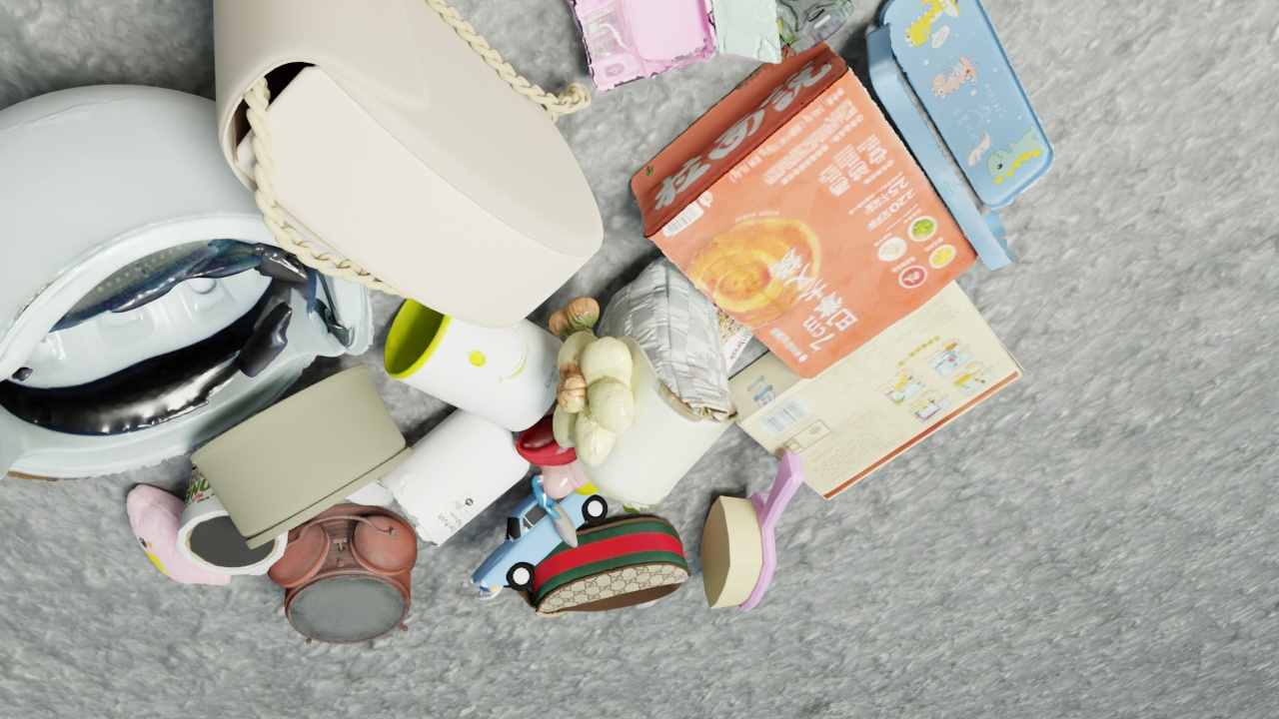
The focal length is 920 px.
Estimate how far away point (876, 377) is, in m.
0.758
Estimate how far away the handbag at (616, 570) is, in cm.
89.9
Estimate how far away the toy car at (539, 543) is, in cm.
78.3
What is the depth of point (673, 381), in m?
0.590
